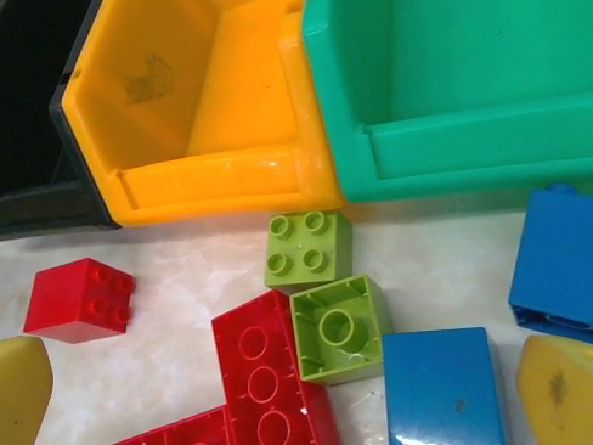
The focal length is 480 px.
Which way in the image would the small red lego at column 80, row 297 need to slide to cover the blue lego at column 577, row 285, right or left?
Right
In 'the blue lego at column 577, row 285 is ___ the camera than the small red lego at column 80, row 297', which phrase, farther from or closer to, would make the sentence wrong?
Farther from
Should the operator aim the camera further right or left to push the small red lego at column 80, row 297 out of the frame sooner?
Right
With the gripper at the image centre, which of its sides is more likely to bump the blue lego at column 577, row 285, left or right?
Right
